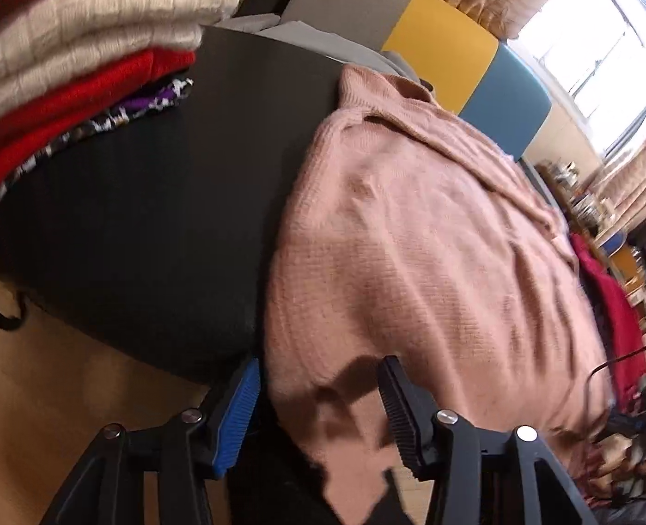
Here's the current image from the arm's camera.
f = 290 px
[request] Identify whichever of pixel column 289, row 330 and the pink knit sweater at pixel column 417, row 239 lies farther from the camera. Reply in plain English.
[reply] That's the pink knit sweater at pixel column 417, row 239.
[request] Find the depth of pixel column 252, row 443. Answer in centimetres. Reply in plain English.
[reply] 9.8 cm, roughly.
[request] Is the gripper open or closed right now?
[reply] It looks open.
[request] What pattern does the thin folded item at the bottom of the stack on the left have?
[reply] It has a black and white pattern with a patch of purple.
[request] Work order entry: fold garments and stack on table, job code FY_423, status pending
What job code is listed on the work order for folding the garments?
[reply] The job code listed is FY_423.
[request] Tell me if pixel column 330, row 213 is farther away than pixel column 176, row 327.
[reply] yes
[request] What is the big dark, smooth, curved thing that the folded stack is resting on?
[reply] A black tabletop
